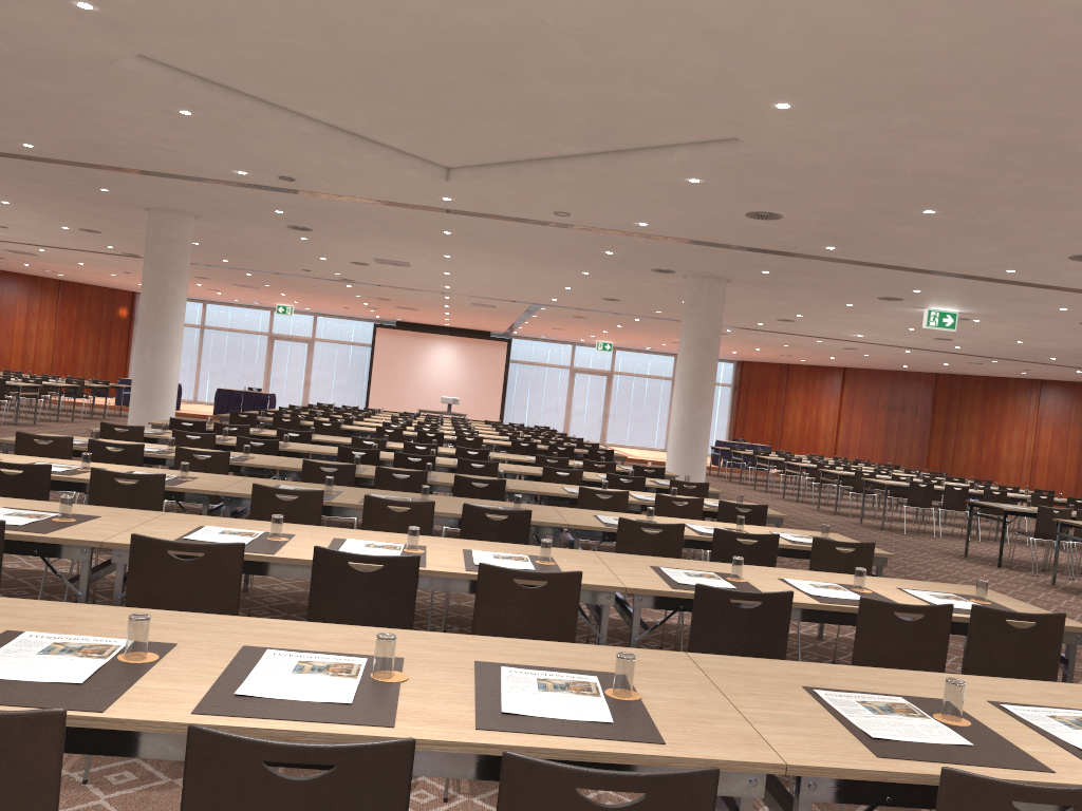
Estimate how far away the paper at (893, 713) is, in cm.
267.2
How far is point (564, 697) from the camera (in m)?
2.551
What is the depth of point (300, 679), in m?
2.479
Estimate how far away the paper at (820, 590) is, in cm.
469.4
